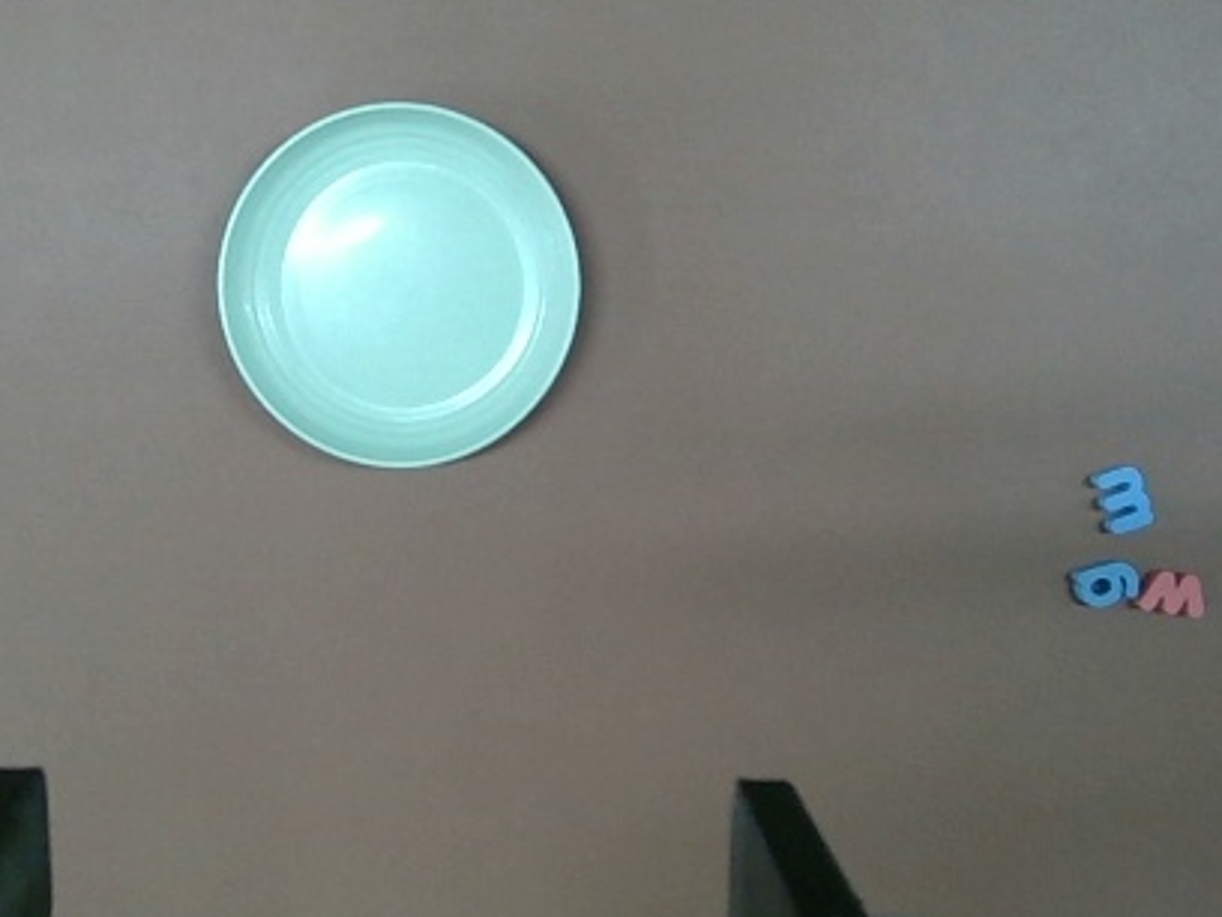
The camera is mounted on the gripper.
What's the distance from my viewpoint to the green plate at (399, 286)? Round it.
66 cm, roughly.

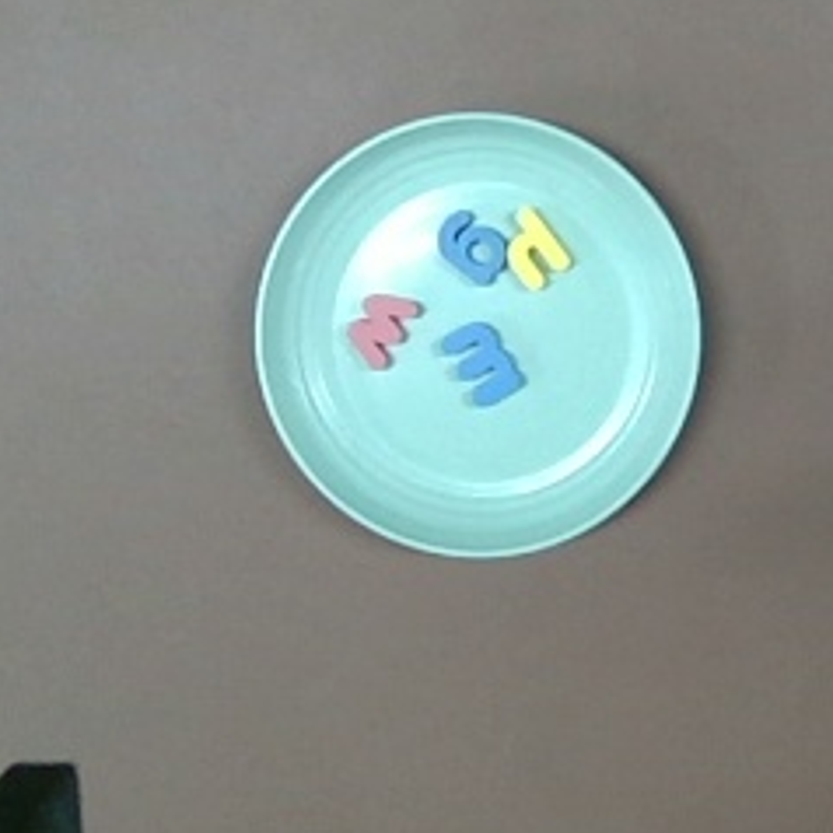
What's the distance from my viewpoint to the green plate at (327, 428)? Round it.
63 cm, roughly.

